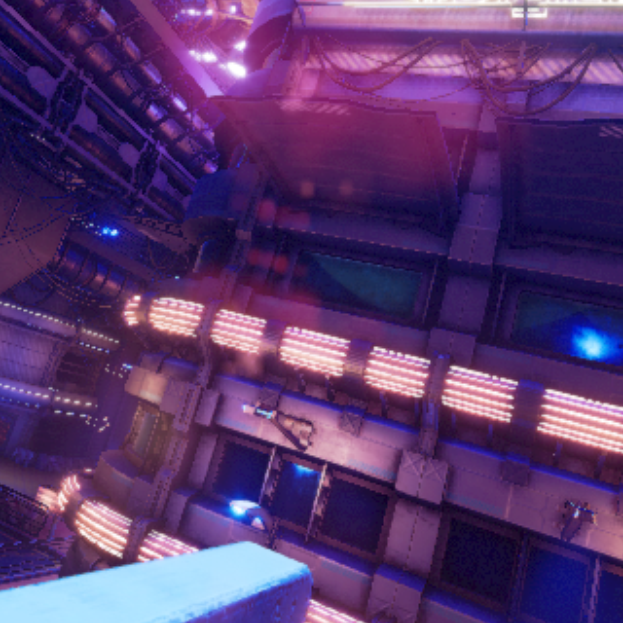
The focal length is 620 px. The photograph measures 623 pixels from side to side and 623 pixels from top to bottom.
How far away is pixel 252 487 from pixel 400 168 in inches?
298

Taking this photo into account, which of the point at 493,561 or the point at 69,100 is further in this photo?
the point at 69,100

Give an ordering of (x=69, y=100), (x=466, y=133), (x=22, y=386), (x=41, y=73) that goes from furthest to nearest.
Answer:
(x=22, y=386) → (x=69, y=100) → (x=41, y=73) → (x=466, y=133)

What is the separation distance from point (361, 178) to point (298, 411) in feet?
16.6

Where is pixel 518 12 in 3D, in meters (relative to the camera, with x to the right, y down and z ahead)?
(4.39, -6.42, 12.92)

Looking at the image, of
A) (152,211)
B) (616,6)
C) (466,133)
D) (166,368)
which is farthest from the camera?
(152,211)

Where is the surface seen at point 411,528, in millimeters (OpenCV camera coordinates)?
(1867, 4070, 12682)

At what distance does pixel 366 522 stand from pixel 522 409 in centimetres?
409

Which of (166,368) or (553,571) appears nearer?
(553,571)

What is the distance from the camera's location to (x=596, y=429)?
10976 mm

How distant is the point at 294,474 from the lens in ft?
45.6

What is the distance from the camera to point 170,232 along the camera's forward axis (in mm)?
21326

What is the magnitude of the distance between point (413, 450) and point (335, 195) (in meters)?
5.59

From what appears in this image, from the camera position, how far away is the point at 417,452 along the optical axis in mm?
12265

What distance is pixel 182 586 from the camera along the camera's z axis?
163cm

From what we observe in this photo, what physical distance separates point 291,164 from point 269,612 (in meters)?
11.8

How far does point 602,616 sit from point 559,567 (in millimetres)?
923

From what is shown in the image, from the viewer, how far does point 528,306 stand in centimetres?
1326

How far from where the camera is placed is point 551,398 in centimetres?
1128

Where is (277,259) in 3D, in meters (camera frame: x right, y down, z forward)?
(-0.85, -1.29, 14.59)

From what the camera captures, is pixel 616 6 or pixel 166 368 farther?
pixel 166 368

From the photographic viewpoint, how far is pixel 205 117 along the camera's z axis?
85.4 feet

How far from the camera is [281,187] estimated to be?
1379 centimetres
